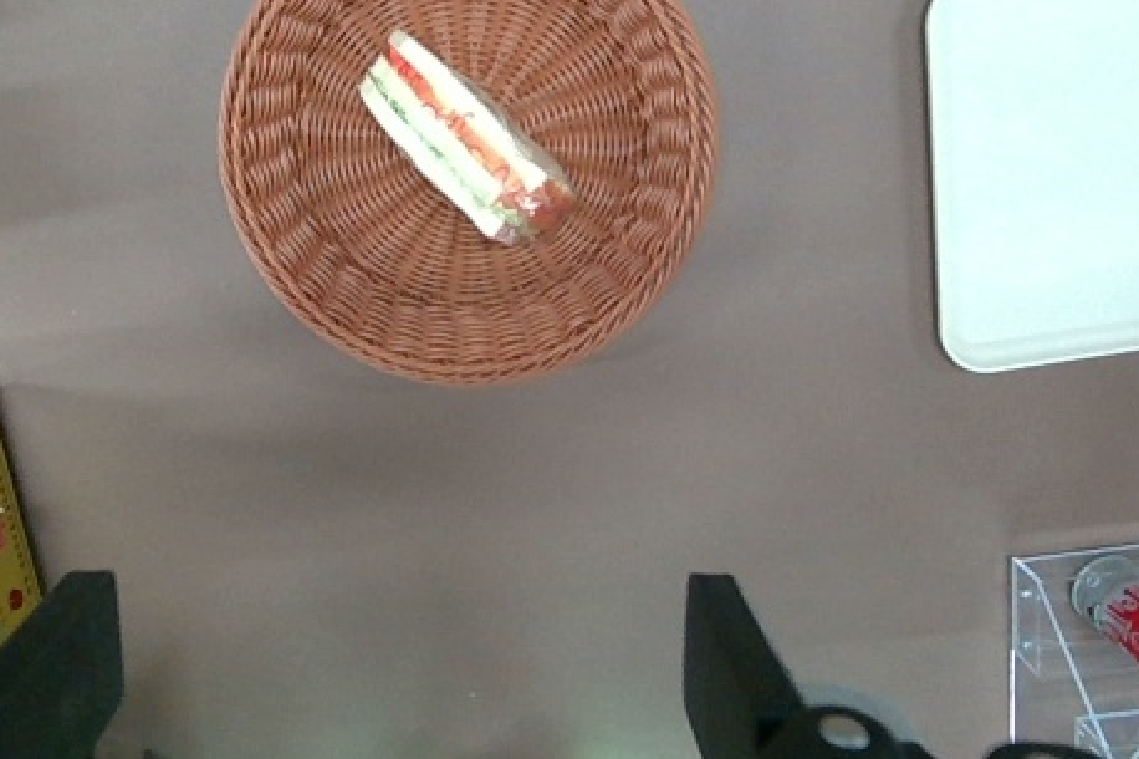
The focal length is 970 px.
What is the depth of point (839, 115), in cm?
61.7
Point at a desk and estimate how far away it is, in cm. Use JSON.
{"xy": [799, 414], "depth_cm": 66.5}
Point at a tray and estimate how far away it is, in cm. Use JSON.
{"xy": [1097, 145], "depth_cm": 61.9}
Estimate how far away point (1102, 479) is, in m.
0.675
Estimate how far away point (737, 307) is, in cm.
64.7
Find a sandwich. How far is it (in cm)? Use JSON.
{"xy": [463, 140], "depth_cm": 52.3}
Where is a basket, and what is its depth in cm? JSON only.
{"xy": [302, 230], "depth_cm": 61.1}
